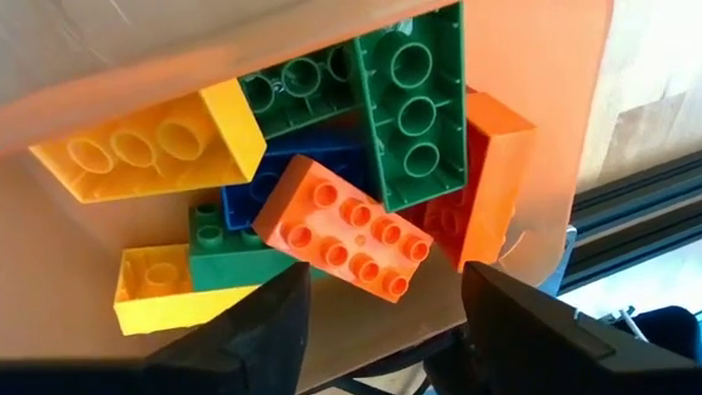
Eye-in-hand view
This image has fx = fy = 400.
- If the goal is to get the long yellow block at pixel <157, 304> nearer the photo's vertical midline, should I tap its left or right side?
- left
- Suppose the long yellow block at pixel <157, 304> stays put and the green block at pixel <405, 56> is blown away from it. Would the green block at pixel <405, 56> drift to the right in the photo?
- yes
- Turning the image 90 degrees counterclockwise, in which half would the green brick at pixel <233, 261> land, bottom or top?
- bottom
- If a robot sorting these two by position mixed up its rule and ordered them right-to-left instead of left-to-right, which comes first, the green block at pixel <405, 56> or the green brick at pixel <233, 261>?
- the green block
